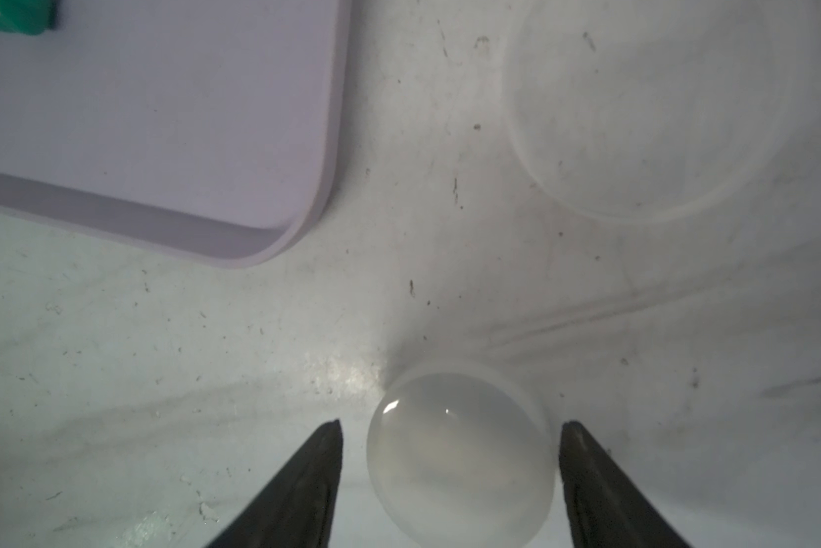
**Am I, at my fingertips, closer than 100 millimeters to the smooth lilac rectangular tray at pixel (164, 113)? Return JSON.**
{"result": false}

